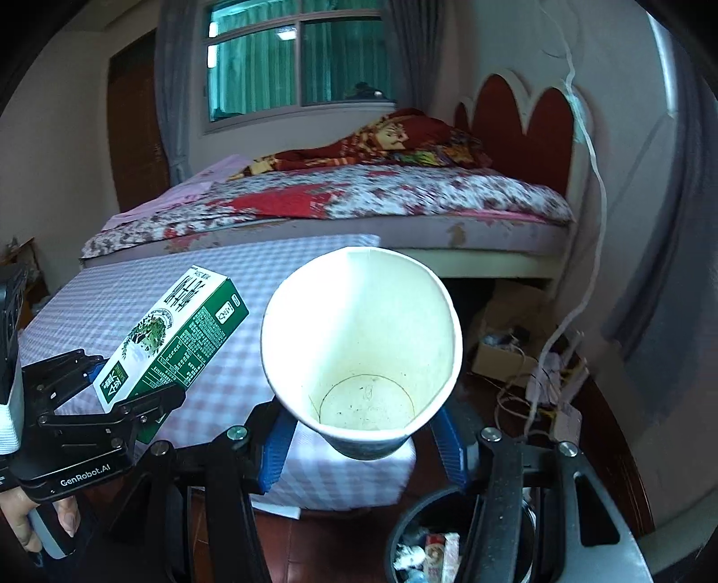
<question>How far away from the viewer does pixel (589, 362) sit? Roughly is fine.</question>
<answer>approximately 68 cm</answer>
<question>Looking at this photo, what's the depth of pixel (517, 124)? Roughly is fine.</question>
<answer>approximately 88 cm</answer>
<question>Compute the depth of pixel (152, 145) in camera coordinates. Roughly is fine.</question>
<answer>approximately 160 cm</answer>
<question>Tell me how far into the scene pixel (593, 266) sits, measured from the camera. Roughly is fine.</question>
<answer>approximately 66 cm</answer>
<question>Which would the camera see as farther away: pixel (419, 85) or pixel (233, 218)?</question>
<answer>pixel (419, 85)</answer>
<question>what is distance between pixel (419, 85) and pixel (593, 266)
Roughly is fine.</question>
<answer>approximately 174 cm</answer>
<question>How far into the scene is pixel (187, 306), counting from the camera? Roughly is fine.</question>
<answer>approximately 15 cm</answer>
